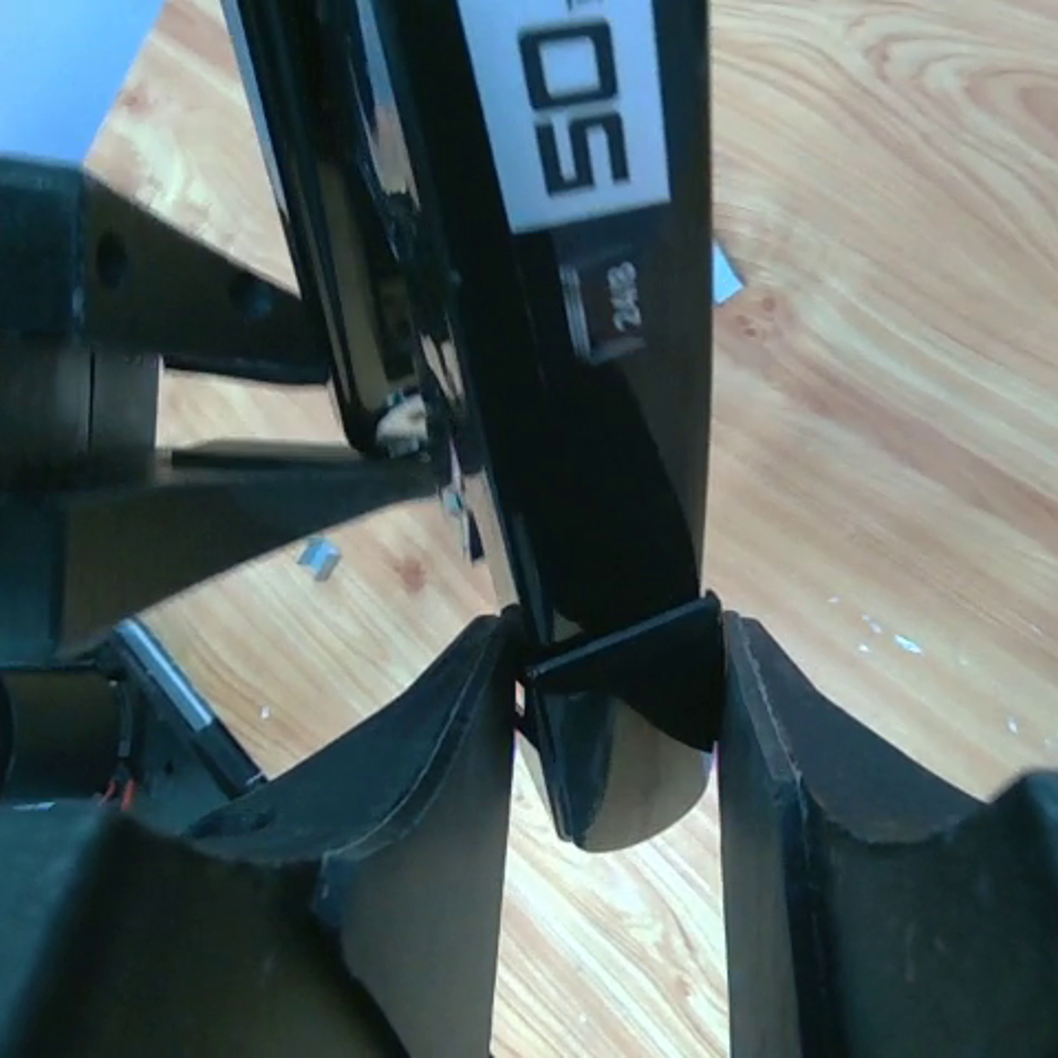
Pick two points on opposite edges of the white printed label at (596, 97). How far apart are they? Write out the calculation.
Actual size ≈ 1.7 cm
Endpoints: (486, 117), (660, 86)
Apparent size = √((660 - 486)² + (117 - 86)²) = 177 px
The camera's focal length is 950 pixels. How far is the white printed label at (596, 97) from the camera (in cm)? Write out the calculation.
Depth = focal length · actual size / apparent size = 950 · 1.7 / 177 = 9.1 cm
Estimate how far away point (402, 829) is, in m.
0.07
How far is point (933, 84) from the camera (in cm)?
31.4
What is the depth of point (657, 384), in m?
0.11
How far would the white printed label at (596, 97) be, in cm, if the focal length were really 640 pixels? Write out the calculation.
Depth = focal length · actual size / apparent size = 640 · 1.7 / 177 = 6.1 cm
